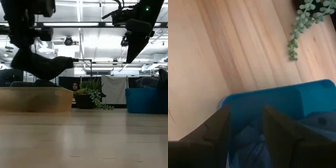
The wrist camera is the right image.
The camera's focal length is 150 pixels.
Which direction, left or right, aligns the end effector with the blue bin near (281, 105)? right
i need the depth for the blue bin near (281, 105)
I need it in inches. 11.0 inches
